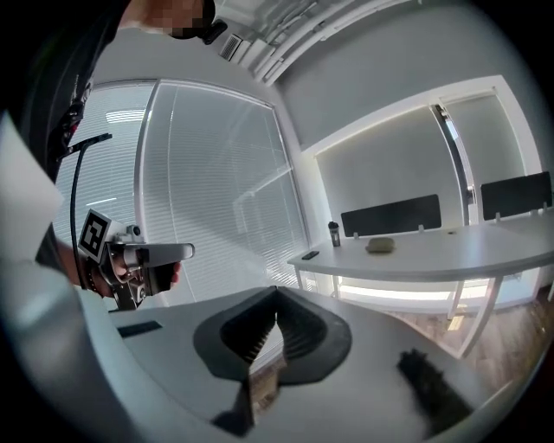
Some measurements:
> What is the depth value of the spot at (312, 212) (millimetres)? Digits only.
1317
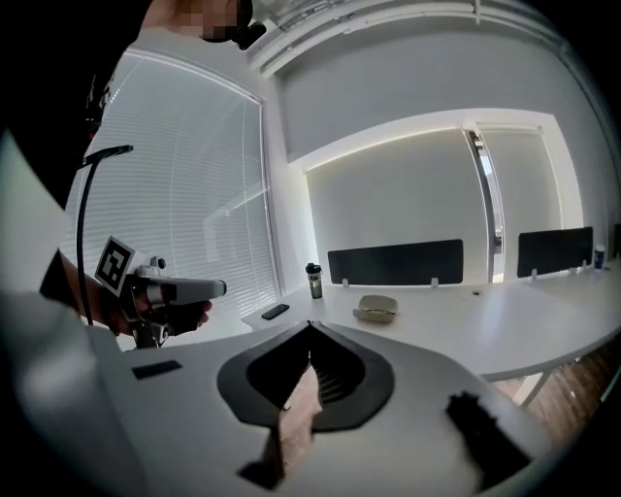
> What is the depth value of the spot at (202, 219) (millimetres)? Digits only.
619
